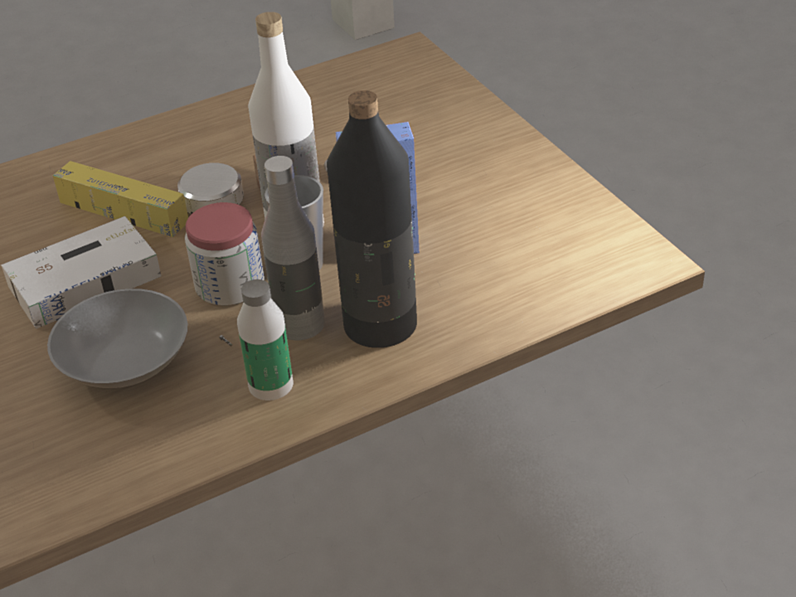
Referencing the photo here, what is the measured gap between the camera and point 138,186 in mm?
1648

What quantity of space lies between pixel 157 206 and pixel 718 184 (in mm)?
1814

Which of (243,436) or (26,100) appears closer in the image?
(243,436)

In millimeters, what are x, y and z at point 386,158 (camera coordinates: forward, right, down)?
(1307, -12, -146)

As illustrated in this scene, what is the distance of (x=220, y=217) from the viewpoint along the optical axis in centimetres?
149.6

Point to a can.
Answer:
[211, 186]

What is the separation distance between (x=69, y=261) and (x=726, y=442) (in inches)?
55.00

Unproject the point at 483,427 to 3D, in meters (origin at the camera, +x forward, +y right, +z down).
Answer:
(2.483, 0.170, 0.255)

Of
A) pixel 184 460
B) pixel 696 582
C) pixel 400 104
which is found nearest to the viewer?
pixel 184 460

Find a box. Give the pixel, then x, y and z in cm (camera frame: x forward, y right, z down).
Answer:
[80,270], at (153.4, -38.8, -3.4)

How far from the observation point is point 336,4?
145.82 inches

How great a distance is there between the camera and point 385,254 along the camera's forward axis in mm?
1370

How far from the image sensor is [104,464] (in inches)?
52.80

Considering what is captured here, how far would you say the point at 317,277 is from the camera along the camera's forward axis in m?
1.437

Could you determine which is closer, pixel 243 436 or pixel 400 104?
pixel 243 436

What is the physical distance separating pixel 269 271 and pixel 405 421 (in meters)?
1.131

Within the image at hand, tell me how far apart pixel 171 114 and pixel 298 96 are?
42.9cm

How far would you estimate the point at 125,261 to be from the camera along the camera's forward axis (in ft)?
5.064

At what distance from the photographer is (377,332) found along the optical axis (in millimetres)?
1442
